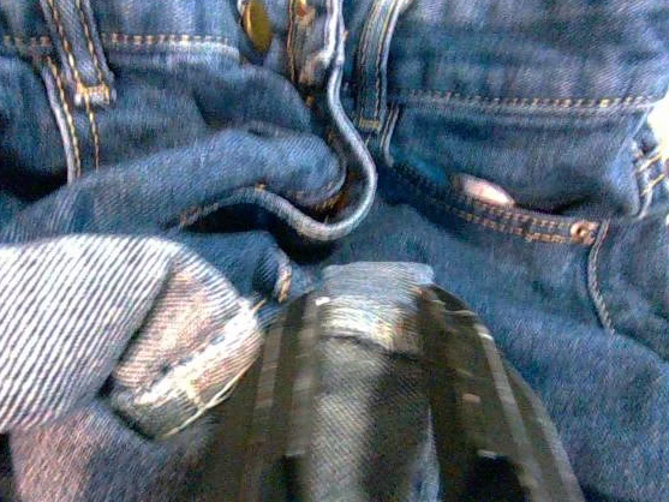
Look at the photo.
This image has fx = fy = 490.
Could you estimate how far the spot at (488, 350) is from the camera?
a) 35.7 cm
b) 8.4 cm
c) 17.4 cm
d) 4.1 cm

b

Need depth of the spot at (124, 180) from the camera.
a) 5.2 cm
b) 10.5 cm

b

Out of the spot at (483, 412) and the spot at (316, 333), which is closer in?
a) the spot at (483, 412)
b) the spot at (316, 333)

a

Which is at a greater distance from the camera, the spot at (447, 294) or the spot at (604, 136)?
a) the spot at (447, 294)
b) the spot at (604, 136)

b

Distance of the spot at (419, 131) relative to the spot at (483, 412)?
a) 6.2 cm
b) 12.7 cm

b

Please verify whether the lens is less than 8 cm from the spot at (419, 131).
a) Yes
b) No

b

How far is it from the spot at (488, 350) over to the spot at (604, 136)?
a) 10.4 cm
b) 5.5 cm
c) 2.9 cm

a

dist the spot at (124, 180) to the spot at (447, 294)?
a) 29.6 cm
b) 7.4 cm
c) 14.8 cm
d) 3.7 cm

b

